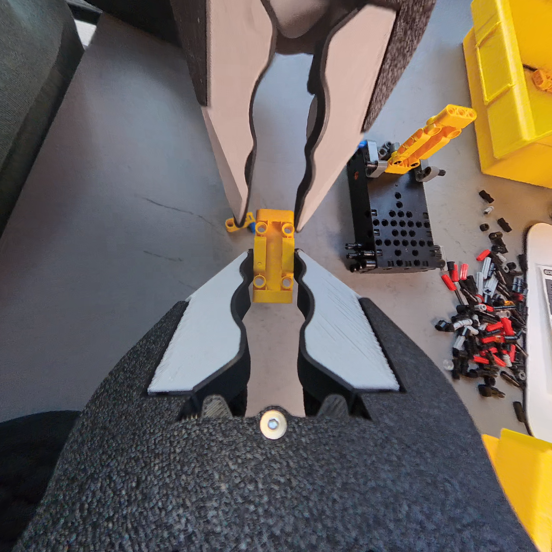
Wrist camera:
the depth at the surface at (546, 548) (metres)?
0.129 metres
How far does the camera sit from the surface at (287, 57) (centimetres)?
22.3 centimetres
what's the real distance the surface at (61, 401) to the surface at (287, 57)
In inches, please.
12.9 inches
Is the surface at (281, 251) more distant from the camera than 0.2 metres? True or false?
False
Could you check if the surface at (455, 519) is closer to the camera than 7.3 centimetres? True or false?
True
